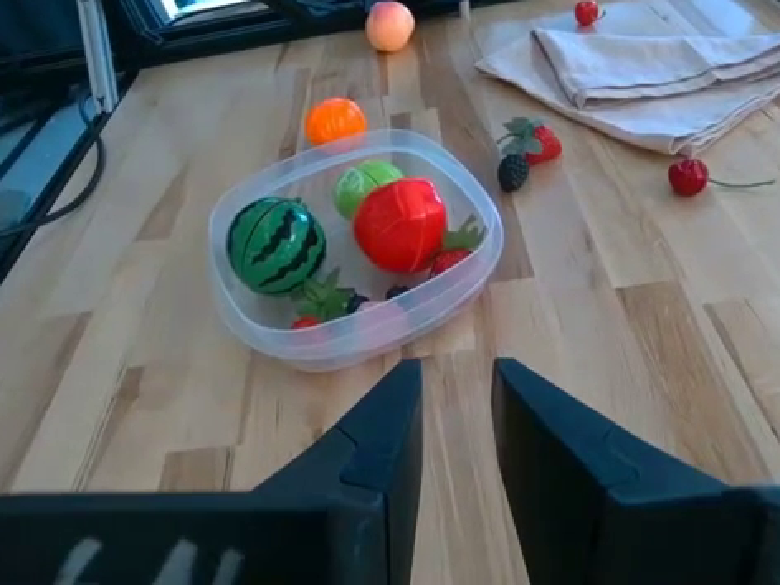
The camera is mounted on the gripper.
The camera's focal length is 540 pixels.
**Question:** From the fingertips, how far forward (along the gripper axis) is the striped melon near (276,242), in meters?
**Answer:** 0.198 m more.

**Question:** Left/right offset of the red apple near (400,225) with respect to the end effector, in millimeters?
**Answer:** 19 mm to the left, roughly.

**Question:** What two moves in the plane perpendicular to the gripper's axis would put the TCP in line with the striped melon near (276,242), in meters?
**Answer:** It's 0.089 m to the left and 0.025 m down.

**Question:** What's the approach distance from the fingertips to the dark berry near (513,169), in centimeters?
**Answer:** About 29.5 cm along the axis.

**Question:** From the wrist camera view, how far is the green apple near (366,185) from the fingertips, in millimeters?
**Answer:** It measures 259 mm.

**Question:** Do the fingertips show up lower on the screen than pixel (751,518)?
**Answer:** No.

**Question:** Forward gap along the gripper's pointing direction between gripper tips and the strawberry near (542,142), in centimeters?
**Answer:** Around 31.2 cm forward.

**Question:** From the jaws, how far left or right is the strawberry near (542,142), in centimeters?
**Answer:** It's 8.3 cm to the right.

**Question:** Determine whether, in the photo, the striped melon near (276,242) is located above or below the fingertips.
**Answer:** In the photo, the striped melon near (276,242) is above the fingertips.

